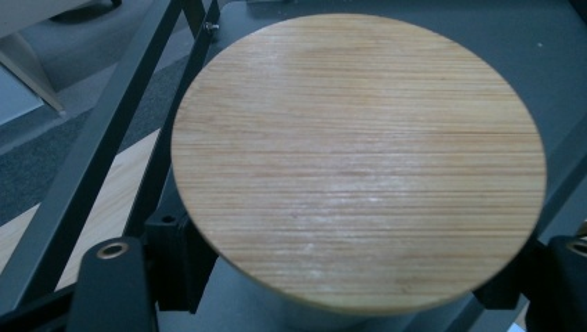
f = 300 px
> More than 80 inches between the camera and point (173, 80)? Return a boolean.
False
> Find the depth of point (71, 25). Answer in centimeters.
174.8 centimeters
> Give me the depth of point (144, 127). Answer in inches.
52.8 inches
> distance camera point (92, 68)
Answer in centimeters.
151.5 centimeters
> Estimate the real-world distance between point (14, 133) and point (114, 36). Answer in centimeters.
71.6 centimeters
